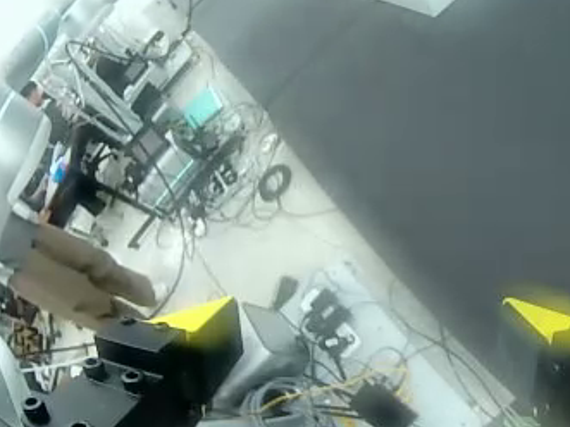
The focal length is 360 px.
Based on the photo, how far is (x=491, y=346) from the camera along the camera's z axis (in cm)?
35.9

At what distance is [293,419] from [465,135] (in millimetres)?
1028

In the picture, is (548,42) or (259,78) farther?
(259,78)

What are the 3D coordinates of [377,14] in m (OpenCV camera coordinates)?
(0.191, -0.445, 0.708)

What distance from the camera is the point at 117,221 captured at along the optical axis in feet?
9.45

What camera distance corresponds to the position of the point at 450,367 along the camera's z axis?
0.96m

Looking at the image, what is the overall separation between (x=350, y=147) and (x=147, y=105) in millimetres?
2225

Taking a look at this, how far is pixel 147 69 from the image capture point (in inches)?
122.19

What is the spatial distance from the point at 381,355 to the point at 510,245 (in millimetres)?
796

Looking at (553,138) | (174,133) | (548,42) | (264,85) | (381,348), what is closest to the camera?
(553,138)

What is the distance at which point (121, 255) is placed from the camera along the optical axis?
2624mm

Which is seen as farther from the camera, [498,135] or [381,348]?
[381,348]

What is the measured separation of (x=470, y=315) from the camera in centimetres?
38.8

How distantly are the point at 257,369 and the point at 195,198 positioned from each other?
129.0cm

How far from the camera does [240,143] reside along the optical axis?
84.48 inches

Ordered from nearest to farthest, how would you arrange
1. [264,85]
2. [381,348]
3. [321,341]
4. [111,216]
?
[264,85], [381,348], [321,341], [111,216]

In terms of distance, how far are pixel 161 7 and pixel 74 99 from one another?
2.50 meters

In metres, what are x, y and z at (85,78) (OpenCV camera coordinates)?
(-1.278, -0.756, 1.890)

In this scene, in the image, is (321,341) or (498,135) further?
(321,341)

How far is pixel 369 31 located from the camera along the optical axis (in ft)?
2.30

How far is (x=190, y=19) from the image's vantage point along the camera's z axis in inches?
60.72

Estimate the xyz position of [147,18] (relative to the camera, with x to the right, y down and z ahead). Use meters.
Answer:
(-1.821, -2.255, 3.772)

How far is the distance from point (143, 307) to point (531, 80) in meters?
2.10
